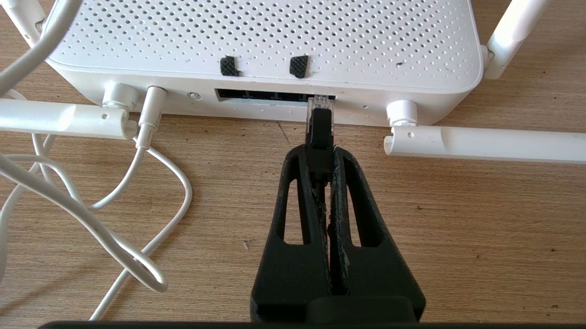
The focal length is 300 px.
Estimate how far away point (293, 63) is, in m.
0.130
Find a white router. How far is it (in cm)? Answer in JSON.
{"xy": [243, 56], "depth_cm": 13.1}
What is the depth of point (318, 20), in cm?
13.8
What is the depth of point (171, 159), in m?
0.152
